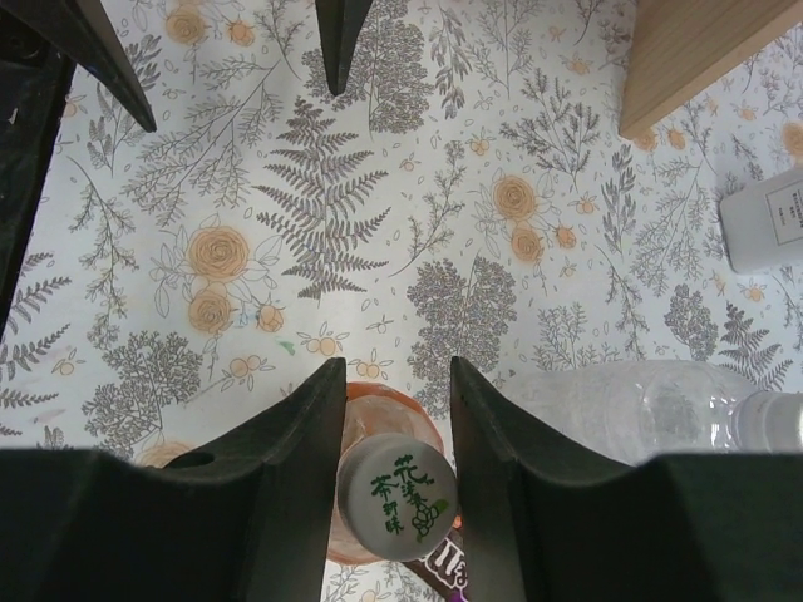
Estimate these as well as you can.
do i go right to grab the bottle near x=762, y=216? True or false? True
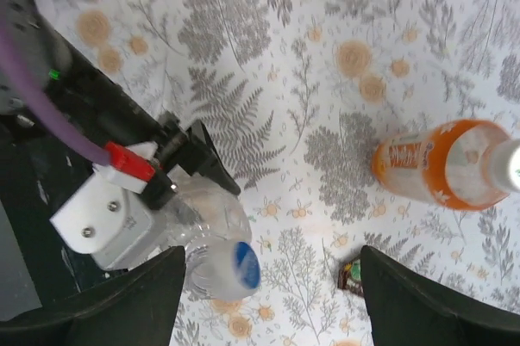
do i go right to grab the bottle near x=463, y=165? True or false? True
